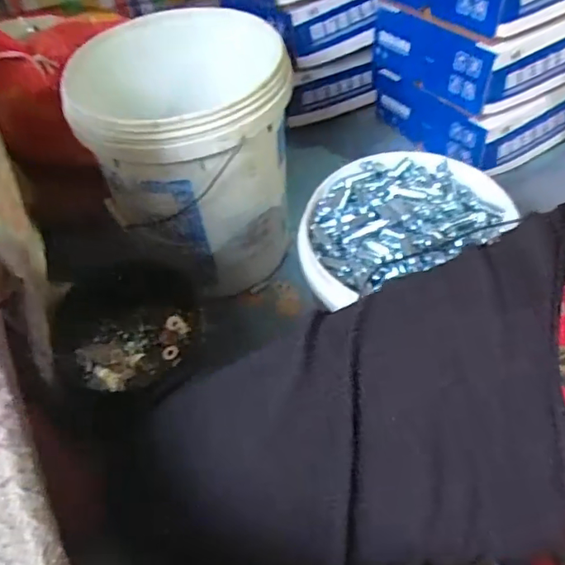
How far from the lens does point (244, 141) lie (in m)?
0.674

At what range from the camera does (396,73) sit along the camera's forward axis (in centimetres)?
105.2

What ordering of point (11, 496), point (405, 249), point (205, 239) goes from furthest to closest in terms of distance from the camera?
point (205, 239) → point (405, 249) → point (11, 496)

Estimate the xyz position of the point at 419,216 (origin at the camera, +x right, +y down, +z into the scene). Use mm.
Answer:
(168, -81, 656)

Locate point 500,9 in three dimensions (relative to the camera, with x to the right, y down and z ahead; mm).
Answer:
(323, -406, 786)

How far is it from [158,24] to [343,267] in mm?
486

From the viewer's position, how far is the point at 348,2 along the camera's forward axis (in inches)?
40.58

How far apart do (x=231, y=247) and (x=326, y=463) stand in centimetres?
52.7

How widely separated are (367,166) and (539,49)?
416 mm

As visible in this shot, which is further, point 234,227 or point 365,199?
point 234,227

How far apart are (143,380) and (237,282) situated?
25.9cm

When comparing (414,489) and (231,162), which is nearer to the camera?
(414,489)

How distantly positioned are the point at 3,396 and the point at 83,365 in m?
0.488

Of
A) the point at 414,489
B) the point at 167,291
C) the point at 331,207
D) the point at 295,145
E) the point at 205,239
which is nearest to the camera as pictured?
the point at 414,489

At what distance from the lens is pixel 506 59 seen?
86.0 cm

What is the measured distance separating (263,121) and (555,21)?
53.8 cm

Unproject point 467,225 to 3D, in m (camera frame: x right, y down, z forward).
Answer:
(0.226, -0.070, 0.654)

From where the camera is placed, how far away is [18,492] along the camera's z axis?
227mm

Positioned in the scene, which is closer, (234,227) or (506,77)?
(234,227)

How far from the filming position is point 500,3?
781 mm

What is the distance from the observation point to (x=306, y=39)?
1.043 m

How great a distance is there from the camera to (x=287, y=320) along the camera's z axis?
33.58 inches

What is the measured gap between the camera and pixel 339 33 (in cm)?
105.4
